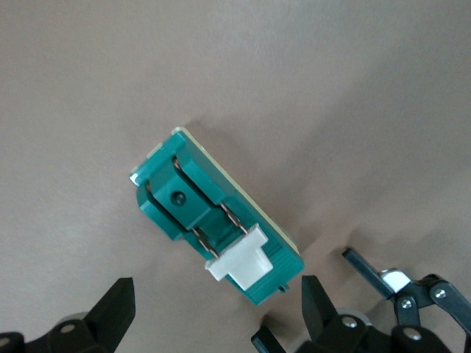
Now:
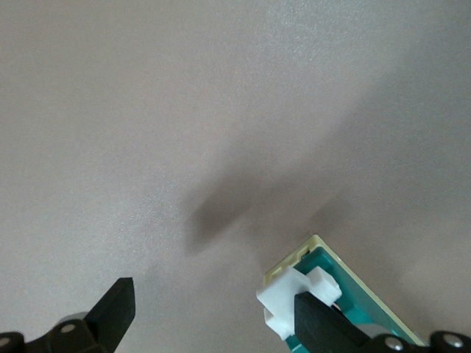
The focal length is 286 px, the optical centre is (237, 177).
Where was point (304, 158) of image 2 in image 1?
[169, 52]
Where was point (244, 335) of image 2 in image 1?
[123, 230]
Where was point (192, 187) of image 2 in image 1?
[66, 80]
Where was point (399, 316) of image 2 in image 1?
[259, 204]
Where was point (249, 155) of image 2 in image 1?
[119, 48]
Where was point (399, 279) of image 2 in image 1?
[257, 169]
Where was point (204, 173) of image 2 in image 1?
[78, 66]
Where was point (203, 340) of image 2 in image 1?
[83, 237]
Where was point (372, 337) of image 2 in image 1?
on the gripper
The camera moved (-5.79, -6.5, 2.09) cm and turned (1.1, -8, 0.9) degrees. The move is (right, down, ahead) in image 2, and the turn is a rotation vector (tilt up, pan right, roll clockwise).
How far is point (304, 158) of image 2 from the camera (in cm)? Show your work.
Same point in image 1: (169, 52)
Lens distortion: small
With the camera's turn undone = (169, 52) rotated by (-1.1, 8, -0.9) degrees = (209, 62)
Disparity in y = 62 - 158 = -96 px
Pixels from centre = 62 - 177 = -115 px
Depth = (focal length × move down - pixels from centre × move ahead) / disparity = (286 × (-6.5) - (-115) × 2.09) / (-96) = (-1859 - (-240.35)) / (-96) = -1618.65 / (-96) = 16.9 cm
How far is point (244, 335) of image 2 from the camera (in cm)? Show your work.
Same point in image 1: (123, 230)
Lens distortion: small
With the camera's turn undone = (123, 230) rotated by (-1.1, 8, -0.9) degrees = (168, 235)
Disparity in y = 235 - 335 = -100 px
Pixels from centre = 235 - 177 = 58 px
Depth = (focal length × move down - pixels from centre × move ahead) / disparity = (286 × (-6.5) - 58 × 2.09) / (-100) = (-1859 - 121.22) / (-100) = -1980.22 / (-100) = 19.8 cm
